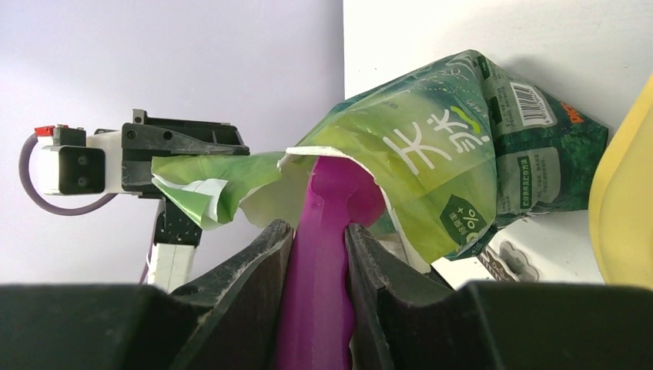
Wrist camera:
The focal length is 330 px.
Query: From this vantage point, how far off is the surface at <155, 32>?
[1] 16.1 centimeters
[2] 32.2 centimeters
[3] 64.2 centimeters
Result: 3
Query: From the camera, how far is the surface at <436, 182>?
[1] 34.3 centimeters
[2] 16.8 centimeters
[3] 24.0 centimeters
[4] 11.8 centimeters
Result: 2
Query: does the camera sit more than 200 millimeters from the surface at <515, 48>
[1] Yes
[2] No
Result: 1
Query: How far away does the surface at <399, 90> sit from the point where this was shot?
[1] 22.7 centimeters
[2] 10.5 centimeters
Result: 1
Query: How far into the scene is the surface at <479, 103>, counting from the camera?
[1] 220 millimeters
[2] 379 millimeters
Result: 1
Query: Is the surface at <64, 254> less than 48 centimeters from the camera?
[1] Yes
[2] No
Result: 2
